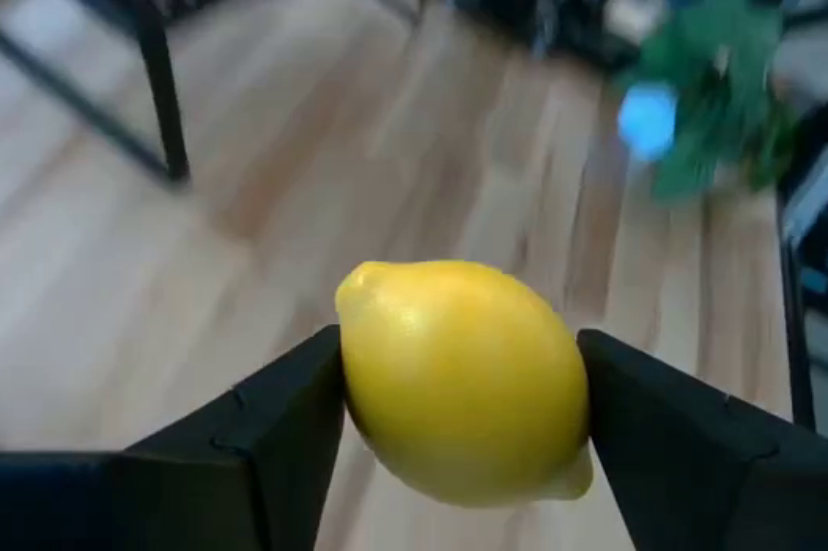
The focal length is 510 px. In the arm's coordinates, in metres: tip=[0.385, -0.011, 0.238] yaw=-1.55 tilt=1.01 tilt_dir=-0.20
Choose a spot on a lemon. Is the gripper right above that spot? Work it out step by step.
Lemon: pixel (468, 386)
Where the gripper would land: (464, 361)
Gap right in the image ~ -0.009 m
Gap up in the image ~ -0.016 m
Image right, in the arm's axes = (cos(yaw), sin(yaw)) = (cos(-1.55), sin(-1.55)) = (0.021, -1.000)
Image up, in the arm's axes = (-sin(yaw), cos(yaw)) = (1.000, 0.021)
Move = gap right * image right + gap up * image up = -0.009 * (0.021, -1.000) + (-0.016) * (1.000, 0.021) = (-0.016, 0.009) m
Target = tip + move = (0.385, -0.011) + (-0.016, 0.009) = (0.369, -0.002) m
Length of the move = sqrt((-0.016)**2 + 0.009**2) = 0.018 m
Lined up (within 0.02 m)? 0.018 < 0.02, so yes
